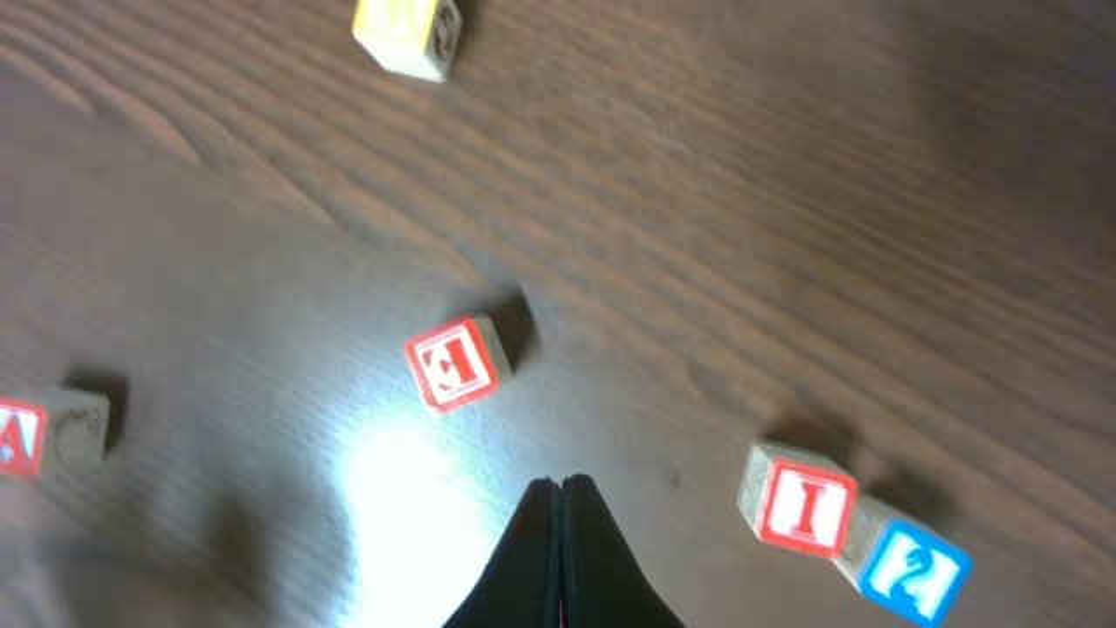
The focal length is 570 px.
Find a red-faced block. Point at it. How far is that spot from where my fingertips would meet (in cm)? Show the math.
Where the fingertips would meet: pixel (551, 519), depth ≈ 9.5 cm
Red-faced block: pixel (455, 356), depth ≈ 21.6 cm
Ahead = object depth − fingertip depth = 21.6 − 9.5 = 12.1 cm
Right of the fingertips ≈ -3.7 cm
Down from the fingertips ≈ -1.8 cm
Distance = √(ahead² + right² + down²) = √(12.1² + (-3.7)² + (-1.8)²) = 12.8 cm
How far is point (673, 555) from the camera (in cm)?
23.7
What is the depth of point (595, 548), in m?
0.067
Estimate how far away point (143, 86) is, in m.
0.264
